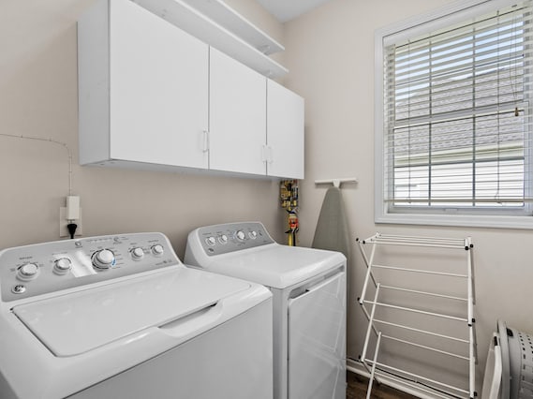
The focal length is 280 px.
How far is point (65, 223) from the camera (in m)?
1.235
